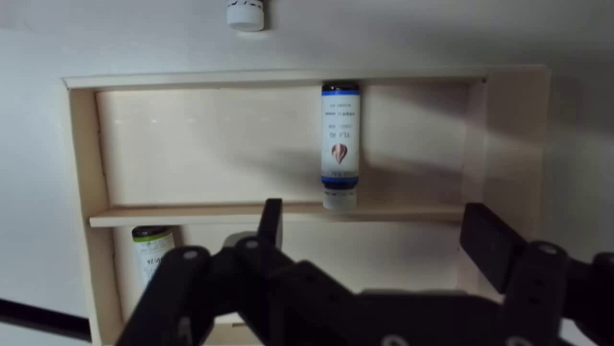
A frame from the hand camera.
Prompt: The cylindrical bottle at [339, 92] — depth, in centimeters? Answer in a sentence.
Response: The cylindrical bottle at [339, 92] sits 20.9 cm from the camera.

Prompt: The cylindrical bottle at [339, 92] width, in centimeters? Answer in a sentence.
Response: The cylindrical bottle at [339, 92] is approximately 2.2 cm in width.

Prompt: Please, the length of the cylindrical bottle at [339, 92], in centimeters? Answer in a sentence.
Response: The object referred to as the cylindrical bottle at [339, 92] is roughly 7.8 cm long.

